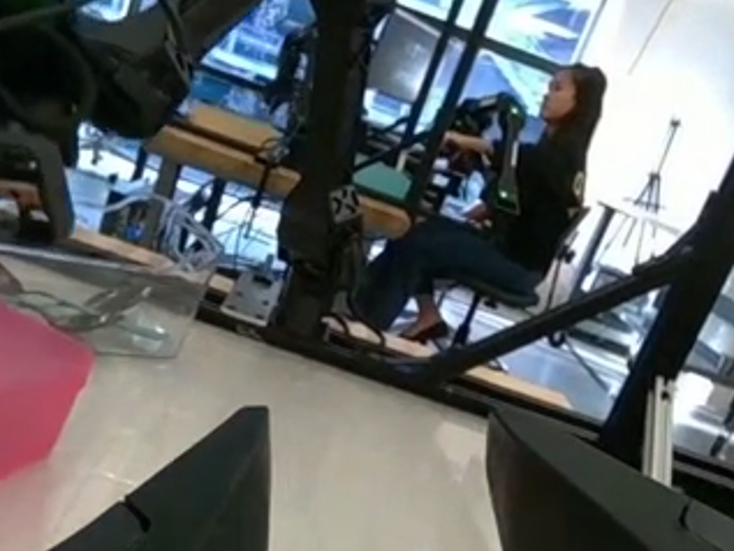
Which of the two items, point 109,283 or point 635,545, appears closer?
point 635,545

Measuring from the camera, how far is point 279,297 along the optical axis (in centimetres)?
78.4

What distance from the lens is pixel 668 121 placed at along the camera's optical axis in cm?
464.0

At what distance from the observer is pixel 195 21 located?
0.515m

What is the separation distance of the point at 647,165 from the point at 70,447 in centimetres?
468.4

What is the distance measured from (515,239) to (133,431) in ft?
7.244

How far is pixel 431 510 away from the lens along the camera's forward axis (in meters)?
0.559

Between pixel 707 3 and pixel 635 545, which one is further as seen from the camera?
pixel 707 3

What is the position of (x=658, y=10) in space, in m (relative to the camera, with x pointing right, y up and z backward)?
(1.678, 1.533, -4.543)

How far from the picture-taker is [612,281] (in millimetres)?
778

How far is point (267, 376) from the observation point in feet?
2.240

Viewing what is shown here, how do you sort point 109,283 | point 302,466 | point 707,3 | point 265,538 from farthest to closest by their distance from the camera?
point 707,3
point 109,283
point 302,466
point 265,538

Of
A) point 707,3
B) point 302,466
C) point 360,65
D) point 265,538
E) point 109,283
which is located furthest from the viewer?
point 707,3

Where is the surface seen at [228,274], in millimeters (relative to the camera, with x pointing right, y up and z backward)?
(-166, 1, -881)

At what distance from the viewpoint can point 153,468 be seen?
0.477m

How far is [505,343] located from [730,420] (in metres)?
3.400

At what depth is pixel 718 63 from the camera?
14.938ft

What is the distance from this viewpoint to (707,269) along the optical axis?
2.508 feet

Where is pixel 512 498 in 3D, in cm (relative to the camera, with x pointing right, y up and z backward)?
(1.8, -2.8, -9.5)

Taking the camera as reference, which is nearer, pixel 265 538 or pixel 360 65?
pixel 265 538

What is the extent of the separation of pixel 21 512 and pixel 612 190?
4.696 metres

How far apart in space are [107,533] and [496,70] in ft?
16.113

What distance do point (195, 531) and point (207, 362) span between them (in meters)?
0.613
